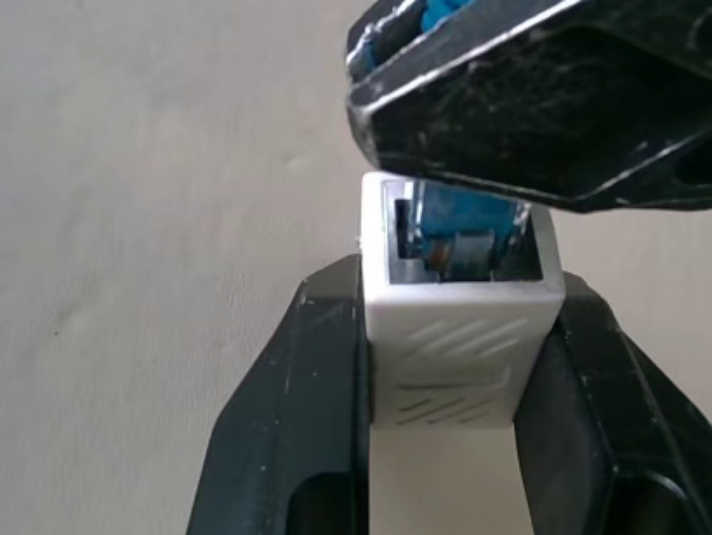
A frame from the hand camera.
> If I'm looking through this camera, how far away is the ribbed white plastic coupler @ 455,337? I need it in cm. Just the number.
7.4
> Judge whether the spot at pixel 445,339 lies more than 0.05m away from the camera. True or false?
True.
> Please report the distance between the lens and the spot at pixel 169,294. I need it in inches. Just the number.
4.0
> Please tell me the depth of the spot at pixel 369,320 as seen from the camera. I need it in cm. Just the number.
7.3
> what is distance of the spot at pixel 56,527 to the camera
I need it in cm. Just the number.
9.5
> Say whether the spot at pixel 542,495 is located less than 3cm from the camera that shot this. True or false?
False.
